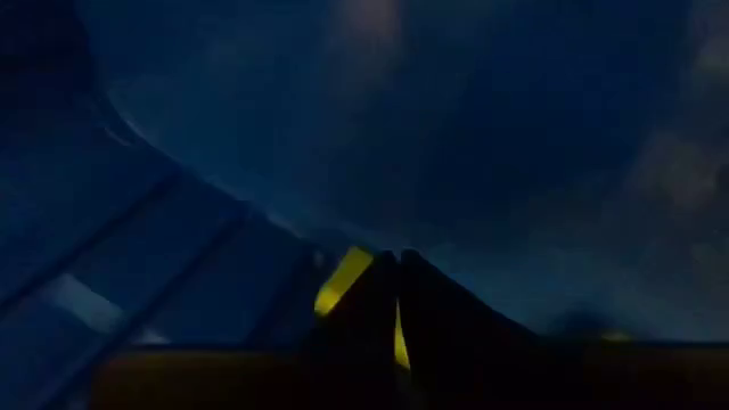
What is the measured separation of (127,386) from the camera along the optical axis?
0.116 feet

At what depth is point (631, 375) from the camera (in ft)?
0.12

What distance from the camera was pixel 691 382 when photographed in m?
0.04

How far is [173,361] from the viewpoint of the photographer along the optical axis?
3.5 centimetres

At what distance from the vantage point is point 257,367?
0.04 m

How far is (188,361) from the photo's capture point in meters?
0.04

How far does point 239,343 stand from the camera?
0.400 feet

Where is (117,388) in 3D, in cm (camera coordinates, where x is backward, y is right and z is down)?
(-3.6, -2.4, 1.8)

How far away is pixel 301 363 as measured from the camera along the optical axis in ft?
0.11

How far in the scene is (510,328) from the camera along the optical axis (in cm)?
6.3
